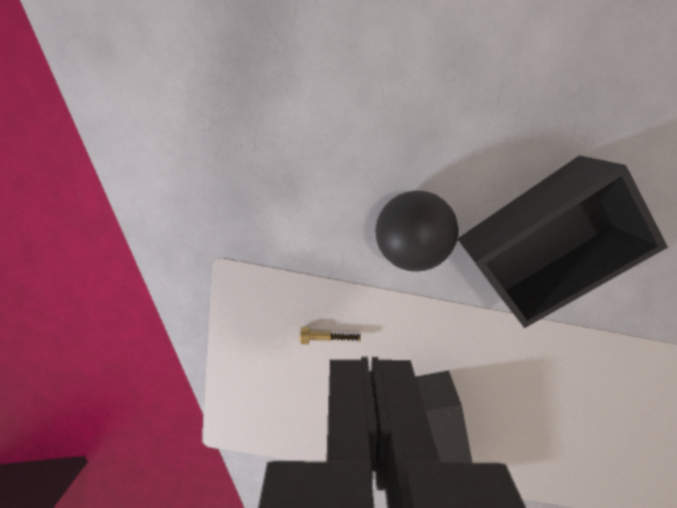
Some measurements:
the ball at (417, 230) vs the spot at (287, 363) closest ... ball at (417, 230)
the tray at (565, 242) camera depth (cm) ... 26.8
spatial distance the bolt at (325, 336) to the tray at (565, 242) (cm) ... 20.5
range to the bolt at (325, 336) (cm) ... 29.9
the spot at (54, 249) depth estimate (cm) ... 101.8
d(the spot at (54, 249), the ball at (417, 230)) (cm) ... 119.6
the spot at (225, 8) camera depth (cm) ... 21.9
